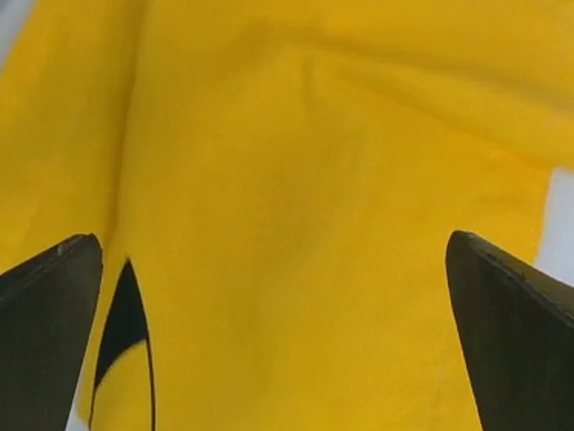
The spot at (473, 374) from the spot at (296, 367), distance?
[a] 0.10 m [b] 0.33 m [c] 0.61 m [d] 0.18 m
d
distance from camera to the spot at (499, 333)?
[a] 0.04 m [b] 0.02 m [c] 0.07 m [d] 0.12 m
d
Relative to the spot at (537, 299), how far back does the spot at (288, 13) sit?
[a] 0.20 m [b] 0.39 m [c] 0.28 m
a
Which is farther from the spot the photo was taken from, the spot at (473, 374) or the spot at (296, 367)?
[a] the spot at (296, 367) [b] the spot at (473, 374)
a
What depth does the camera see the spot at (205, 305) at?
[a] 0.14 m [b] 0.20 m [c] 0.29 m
c
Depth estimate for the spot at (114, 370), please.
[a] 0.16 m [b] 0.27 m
b
